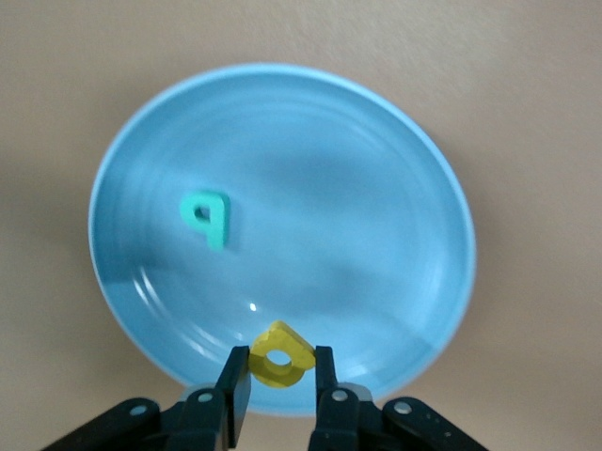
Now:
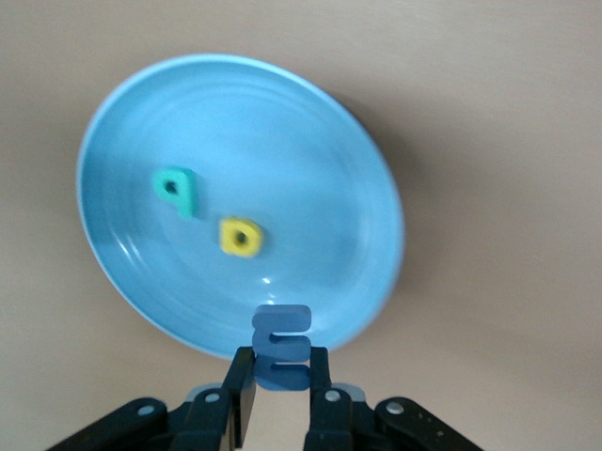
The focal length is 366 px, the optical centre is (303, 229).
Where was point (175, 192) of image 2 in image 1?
[206, 219]
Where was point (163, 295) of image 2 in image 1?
[178, 336]
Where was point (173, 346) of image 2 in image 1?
[180, 391]
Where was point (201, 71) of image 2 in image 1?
[258, 84]
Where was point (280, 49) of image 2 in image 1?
[347, 65]
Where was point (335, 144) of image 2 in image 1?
[400, 174]
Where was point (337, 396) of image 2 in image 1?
on the gripper
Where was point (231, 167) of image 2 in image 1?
[276, 194]
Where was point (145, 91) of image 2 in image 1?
[187, 103]
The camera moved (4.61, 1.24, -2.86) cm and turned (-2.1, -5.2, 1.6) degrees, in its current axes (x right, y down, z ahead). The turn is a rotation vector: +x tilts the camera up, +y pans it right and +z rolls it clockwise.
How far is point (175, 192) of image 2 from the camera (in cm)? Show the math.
In image 1: (206, 219)
Lens distortion: small
Corrected for the turn = (206, 219) rotated by (2.1, 5.2, -1.6) degrees = (240, 208)
Parallax in x = 240 - 175 = 65 px
Pixels from centre = 240 - 303 = -63 px
Depth = (focal length * move right - pixels from centre * move ahead) / parallax = (366 * 4.61 - (-63) * (-2.86)) / 65 = (1687.26 - 180.18) / 65 = 1507.08 / 65 = 23.2 cm
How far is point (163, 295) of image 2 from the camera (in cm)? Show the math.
In image 1: (178, 336)
Lens distortion: small
Corrected for the turn = (178, 336) rotated by (2.1, 5.2, -1.6) degrees = (218, 322)
Parallax in x = 218 - 163 = 55 px
Pixels from centre = 218 - 303 = -85 px
Depth = (focal length * move right - pixels from centre * move ahead) / parallax = (366 * 4.61 - (-85) * (-2.86)) / 55 = (1687.26 - 243.1) / 55 = 1444.16 / 55 = 26.3 cm
